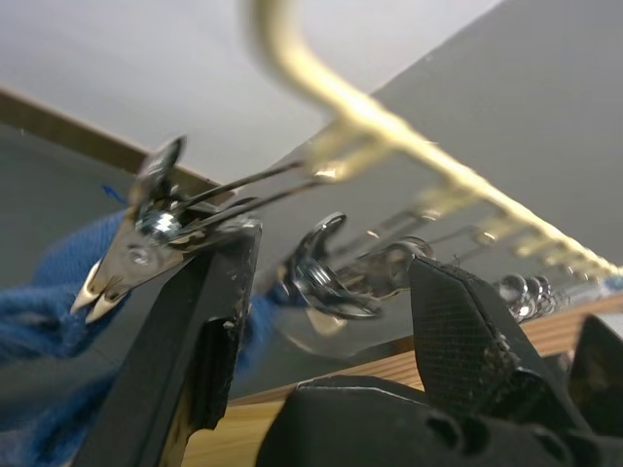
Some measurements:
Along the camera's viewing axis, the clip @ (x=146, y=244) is 7.7 cm out.
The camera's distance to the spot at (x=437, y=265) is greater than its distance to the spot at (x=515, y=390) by 3.3 cm.
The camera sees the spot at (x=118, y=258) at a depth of 8.0 cm.
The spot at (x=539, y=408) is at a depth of 6.1 cm.
